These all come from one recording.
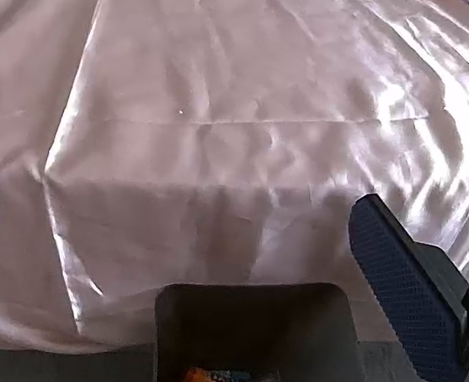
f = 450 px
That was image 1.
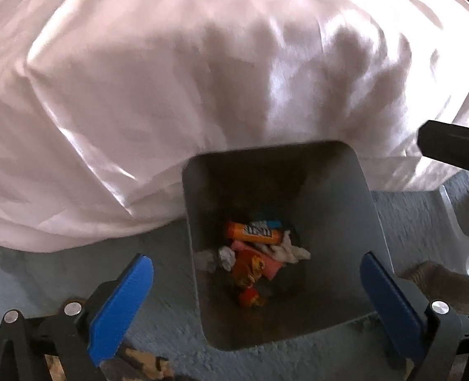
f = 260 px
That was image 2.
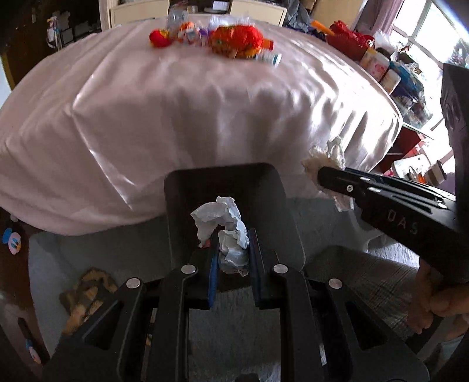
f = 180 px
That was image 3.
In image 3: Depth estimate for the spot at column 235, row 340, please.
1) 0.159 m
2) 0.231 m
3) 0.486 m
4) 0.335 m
4
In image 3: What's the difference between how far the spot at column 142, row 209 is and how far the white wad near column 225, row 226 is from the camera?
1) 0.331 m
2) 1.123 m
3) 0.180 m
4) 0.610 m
3
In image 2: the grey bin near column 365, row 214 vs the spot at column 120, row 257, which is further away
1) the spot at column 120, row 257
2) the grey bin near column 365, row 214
1
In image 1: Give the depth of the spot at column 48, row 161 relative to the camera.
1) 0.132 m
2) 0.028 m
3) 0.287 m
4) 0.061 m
3
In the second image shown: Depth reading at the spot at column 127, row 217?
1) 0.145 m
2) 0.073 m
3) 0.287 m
3
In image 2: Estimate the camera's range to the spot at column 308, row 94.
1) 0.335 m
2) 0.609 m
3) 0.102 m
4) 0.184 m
4
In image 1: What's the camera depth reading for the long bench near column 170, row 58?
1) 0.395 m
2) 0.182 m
1
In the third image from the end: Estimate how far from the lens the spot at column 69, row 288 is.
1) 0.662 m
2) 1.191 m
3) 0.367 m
3
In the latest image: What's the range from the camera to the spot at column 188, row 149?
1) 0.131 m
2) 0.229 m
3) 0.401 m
2
